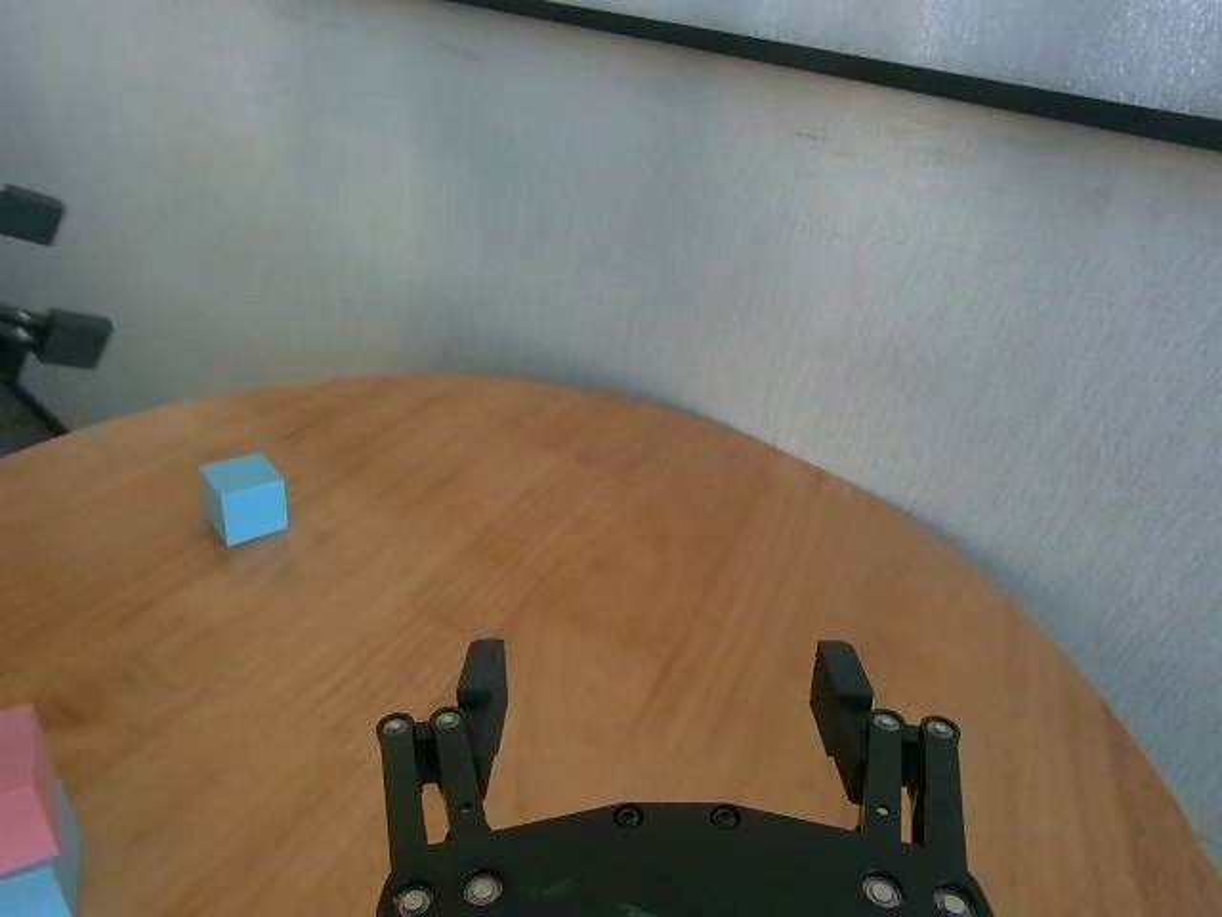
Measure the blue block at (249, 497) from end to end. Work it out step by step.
True size ≈ 4.1 cm
Opposite edges: (204, 509), (286, 488)
Apparent size = √((286 − 204)² + (509 − 488)²) = 85 px
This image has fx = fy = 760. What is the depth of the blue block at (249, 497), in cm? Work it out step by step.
Depth = focal length × true size ÷ apparent size = 760 × 4.1 ÷ 85 = 36.7 cm
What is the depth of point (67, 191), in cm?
121.4
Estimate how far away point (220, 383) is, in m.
1.08
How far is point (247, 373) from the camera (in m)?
1.02
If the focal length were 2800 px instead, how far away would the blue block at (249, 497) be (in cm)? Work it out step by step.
Depth = focal length × true size ÷ apparent size = 2800 × 4.1 ÷ 85 = 135.1 cm
